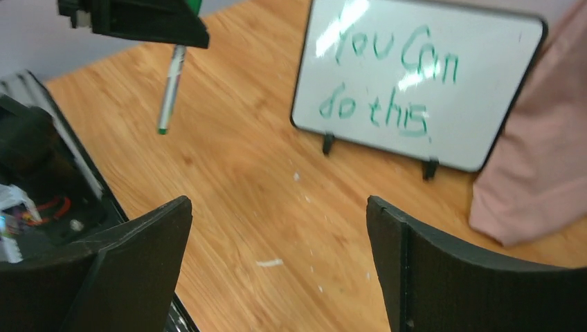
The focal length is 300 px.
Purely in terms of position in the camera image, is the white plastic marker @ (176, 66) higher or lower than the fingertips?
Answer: higher
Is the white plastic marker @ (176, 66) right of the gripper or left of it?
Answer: left
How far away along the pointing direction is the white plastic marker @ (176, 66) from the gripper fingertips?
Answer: 154 mm
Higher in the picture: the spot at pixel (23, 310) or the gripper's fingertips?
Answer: the gripper's fingertips
